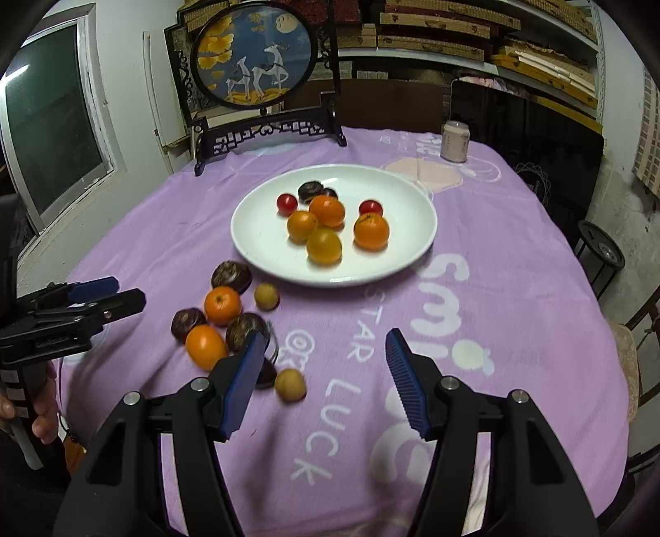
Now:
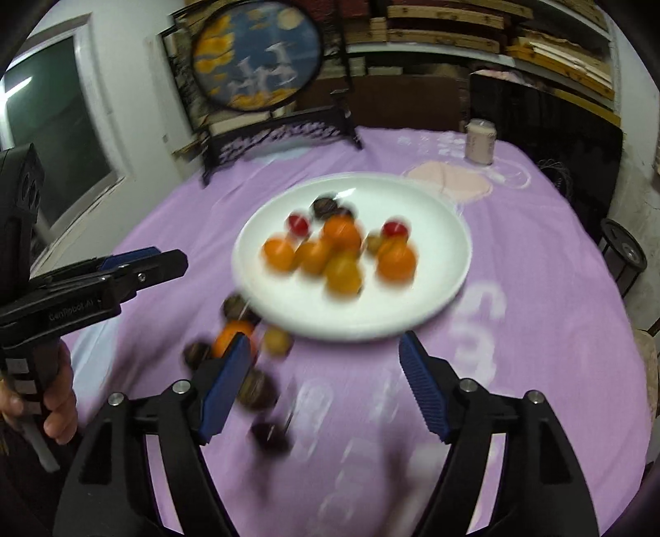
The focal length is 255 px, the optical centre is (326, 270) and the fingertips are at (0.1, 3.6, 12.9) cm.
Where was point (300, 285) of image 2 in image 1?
[288, 250]
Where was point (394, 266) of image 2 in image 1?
[370, 235]
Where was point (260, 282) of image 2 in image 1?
[253, 246]
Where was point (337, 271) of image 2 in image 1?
[321, 239]
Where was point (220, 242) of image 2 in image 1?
[217, 218]
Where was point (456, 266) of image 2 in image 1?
[423, 236]
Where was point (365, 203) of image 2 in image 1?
[346, 188]
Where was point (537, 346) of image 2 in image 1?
[499, 306]
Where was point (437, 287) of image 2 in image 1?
[407, 250]
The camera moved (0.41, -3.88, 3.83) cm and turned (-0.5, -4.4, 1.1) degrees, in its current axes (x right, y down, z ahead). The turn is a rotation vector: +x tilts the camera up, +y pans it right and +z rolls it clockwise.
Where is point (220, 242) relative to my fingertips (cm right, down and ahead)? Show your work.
In image 1: (217, 218)
Lens distortion: too large to triangulate
Depth ~ 32.6 cm
Right of the camera ~ -14.5 cm
Down from the camera ~ -3.8 cm
From the fingertips = (right, down, depth) - fingertips = (-14.5, -3.8, 32.6) - (0.1, 3.6, 12.9) = (-14.6, -7.4, 19.7) cm
Would closing now pinch that exact spot? no
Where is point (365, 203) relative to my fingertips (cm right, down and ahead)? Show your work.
In image 1: (346, 188)
Lens distortion: too large to triangulate
Depth ~ 33.8 cm
Right of the camera ~ 5.3 cm
Down from the camera ~ -9.1 cm
From the fingertips = (right, down, depth) - fingertips = (5.3, -9.1, 33.8) - (0.1, 3.6, 12.9) = (5.2, -12.7, 20.9) cm
Would closing now pinch that exact spot? no
